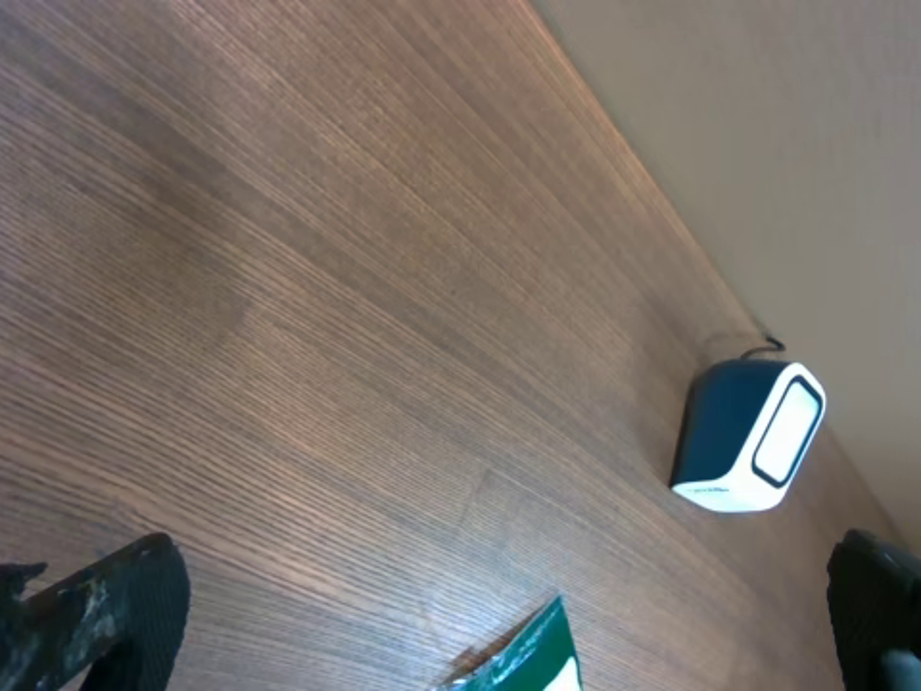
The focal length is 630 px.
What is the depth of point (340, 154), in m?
0.310
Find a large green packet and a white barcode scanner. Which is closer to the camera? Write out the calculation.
Large green packet: at (520, 661), depth ≈ 37.2 cm
White barcode scanner: at (755, 405), depth ≈ 46.5 cm
Comparison: 37.2 < 46.5
Closer to the camera: large green packet
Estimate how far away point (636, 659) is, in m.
0.456
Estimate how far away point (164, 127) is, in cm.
25.4
